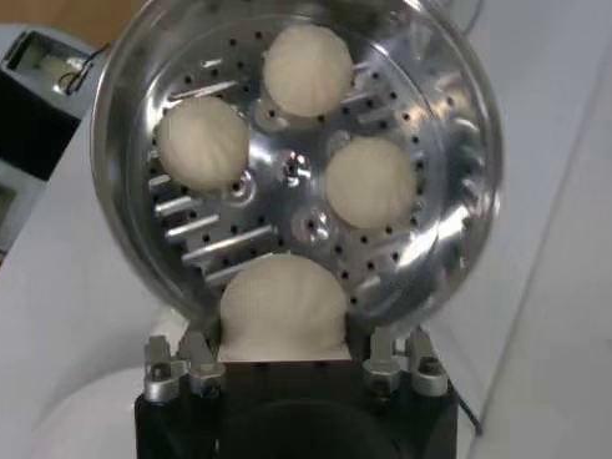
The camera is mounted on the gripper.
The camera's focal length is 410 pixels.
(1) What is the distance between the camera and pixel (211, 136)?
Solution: about 297 mm
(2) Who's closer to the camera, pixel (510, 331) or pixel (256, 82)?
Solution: pixel (256, 82)
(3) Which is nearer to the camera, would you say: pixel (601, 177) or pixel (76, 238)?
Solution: pixel (76, 238)
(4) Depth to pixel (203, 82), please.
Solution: about 352 mm
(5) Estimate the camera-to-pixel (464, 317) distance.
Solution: about 522 mm
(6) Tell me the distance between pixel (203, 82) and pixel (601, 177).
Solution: about 512 mm
